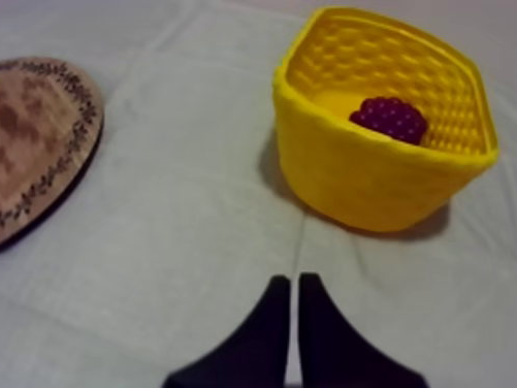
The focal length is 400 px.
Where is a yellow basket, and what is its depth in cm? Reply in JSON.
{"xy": [365, 191], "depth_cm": 28.8}
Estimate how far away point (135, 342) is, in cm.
23.2
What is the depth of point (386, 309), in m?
0.292
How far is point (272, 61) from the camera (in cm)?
47.4
